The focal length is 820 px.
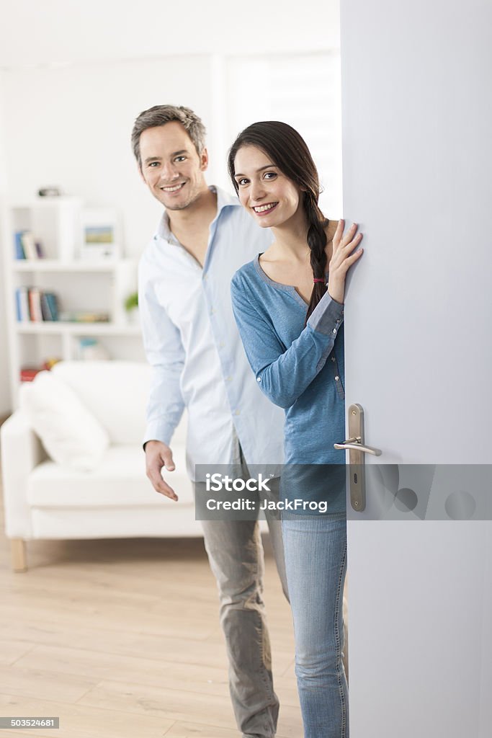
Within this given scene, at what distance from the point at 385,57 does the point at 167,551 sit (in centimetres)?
269

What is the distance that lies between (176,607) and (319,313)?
6.21 ft

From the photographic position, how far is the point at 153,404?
7.25ft

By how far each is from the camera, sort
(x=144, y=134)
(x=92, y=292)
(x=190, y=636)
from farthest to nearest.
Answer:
(x=92, y=292) → (x=190, y=636) → (x=144, y=134)

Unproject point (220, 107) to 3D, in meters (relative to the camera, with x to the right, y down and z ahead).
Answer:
(-0.19, -1.88, 5.89)

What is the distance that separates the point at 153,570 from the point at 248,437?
5.54 feet

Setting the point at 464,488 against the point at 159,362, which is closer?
the point at 464,488

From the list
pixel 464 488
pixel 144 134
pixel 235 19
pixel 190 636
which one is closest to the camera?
pixel 464 488

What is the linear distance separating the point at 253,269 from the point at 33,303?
4659mm

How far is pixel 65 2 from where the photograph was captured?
4.41 meters

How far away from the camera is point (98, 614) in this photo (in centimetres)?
311

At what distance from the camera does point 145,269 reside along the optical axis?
215 cm

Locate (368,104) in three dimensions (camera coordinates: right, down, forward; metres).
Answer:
(0.23, -0.49, 1.52)

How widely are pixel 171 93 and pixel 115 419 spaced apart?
307 centimetres

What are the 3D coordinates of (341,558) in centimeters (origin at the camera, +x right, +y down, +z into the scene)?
(20, 40, 174)

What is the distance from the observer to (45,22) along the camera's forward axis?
4844mm

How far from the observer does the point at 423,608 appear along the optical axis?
63.4 inches

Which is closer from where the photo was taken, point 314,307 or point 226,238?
point 314,307

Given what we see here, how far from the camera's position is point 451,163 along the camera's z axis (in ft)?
4.70

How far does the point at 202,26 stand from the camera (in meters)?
5.04

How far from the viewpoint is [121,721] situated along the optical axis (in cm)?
239

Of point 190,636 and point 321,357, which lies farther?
point 190,636

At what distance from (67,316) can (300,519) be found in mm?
4757
